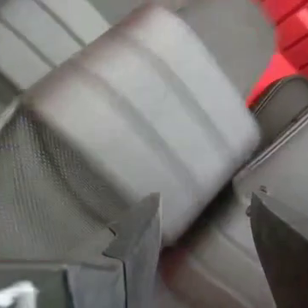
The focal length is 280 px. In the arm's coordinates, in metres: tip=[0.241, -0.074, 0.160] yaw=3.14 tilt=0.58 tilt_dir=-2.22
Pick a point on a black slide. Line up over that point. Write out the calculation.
Black slide: pixel (118, 128)
Going straight down, the gripper lands at: (166, 197)
Gap right in the image ≈ -0.028 m
Gap up in the image ≈ 0.036 m
Image right, in the arm's axes = (cos(yaw), sin(yaw)) = (cos(3.14), sin(3.14)) = (-1.000, 0.002)
Image up, in the arm's axes = (-sin(yaw), cos(yaw)) = (-0.002, -1.000)
Move = gap right × image right + gap up × image up = -0.028 × (-1.000, 0.002) + 0.036 × (-0.002, -1.000) = (0.028, -0.036) m
Target = tip + move = (0.241, -0.074) + (0.028, -0.036) = (0.269, -0.110) m
Distance to move = √(0.028² + (-0.036)²) = 0.046 m
Already lined up (within 0.02 m)? 0.046 ≥ 0.02, so no
